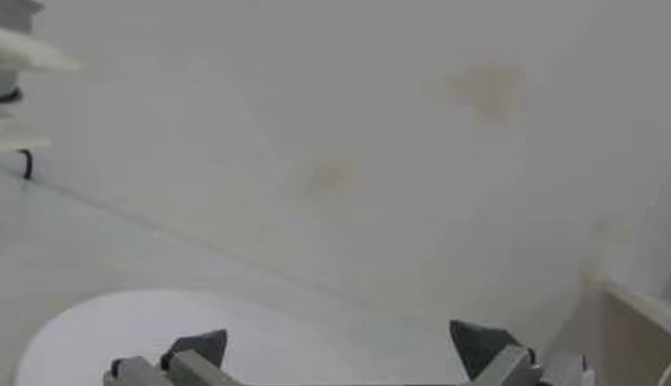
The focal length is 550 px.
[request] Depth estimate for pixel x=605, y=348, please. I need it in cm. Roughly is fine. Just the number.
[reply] 74
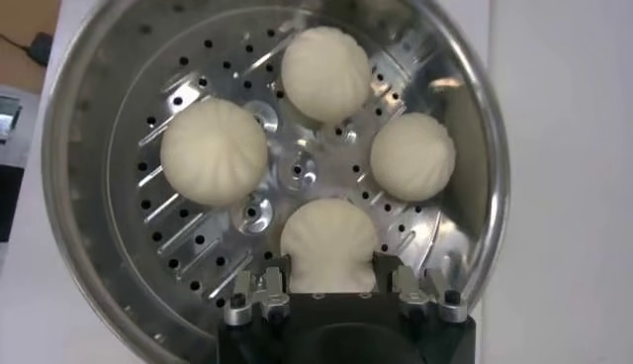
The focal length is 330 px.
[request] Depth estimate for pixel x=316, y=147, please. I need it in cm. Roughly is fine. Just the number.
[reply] 28
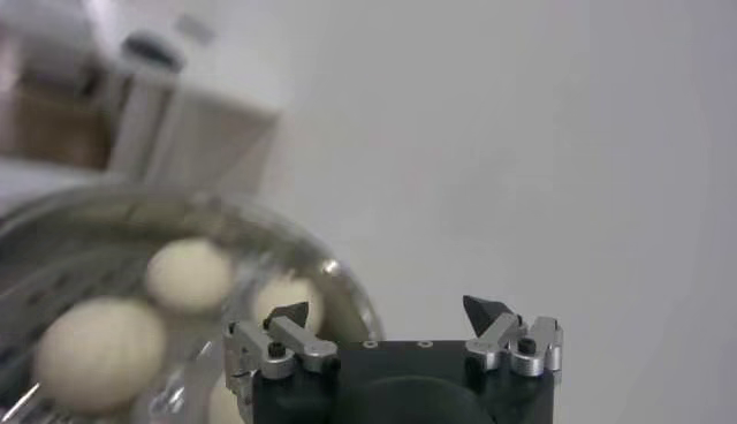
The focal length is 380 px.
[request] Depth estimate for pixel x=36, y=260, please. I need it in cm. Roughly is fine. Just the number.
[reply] 31
